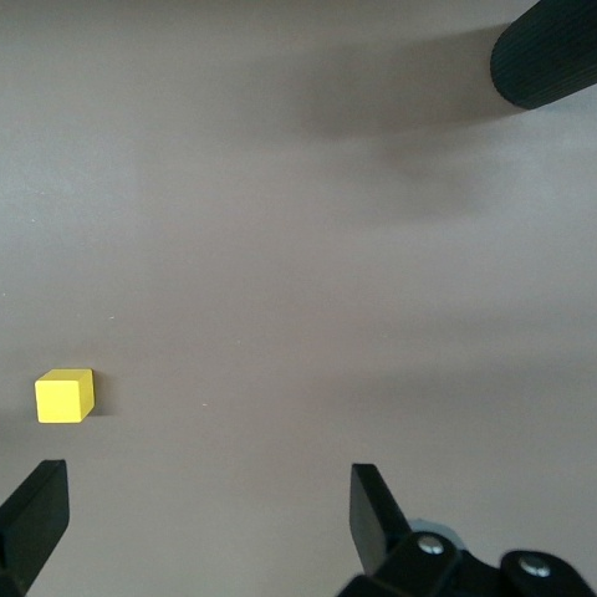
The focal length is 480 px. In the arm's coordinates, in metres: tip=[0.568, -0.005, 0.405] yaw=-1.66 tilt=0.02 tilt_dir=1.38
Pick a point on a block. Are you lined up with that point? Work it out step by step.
Block: at (64, 391)
Spot straight below the gripper: (240, 311)
Error right in the image: about -0.195 m
Error up in the image: about -0.079 m
Image right, in the arm's axes = (cos(yaw), sin(yaw)) = (cos(-1.66), sin(-1.66)) = (-0.089, -0.996)
Image up, in the arm's axes = (-sin(yaw), cos(yaw)) = (0.996, -0.089)
Move = error right * image right + error up * image up = -0.195 * (-0.089, -0.996) + (-0.079) * (0.996, -0.089) = (-0.061, 0.201) m
Target = tip + move = (0.568, -0.005) + (-0.061, 0.201) = (0.507, 0.196) m
Distance to move = sqrt((-0.061)^2 + 0.201^2) = 0.210 m
Lined up (within 0.02 m)? 0.210 >= 0.02, so no
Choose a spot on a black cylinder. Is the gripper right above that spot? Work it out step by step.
Black cylinder: at (564, 46)
Spot straight below the gripper: (240, 311)
Error right in the image: about 0.275 m
Error up in the image: about 0.238 m
Image right, in the arm's axes = (cos(yaw), sin(yaw)) = (cos(-1.66), sin(-1.66)) = (-0.089, -0.996)
Image up, in the arm's axes = (-sin(yaw), cos(yaw)) = (0.996, -0.089)
Move = error right * image right + error up * image up = 0.275 * (-0.089, -0.996) + 0.238 * (0.996, -0.089) = (0.213, -0.295) m
Target = tip + move = (0.568, -0.005) + (0.213, -0.295) = (0.781, -0.300) m
Distance to move = sqrt(0.213^2 + (-0.295)^2) = 0.364 m
Lined up (within 0.02 m)? 0.364 >= 0.02, so no
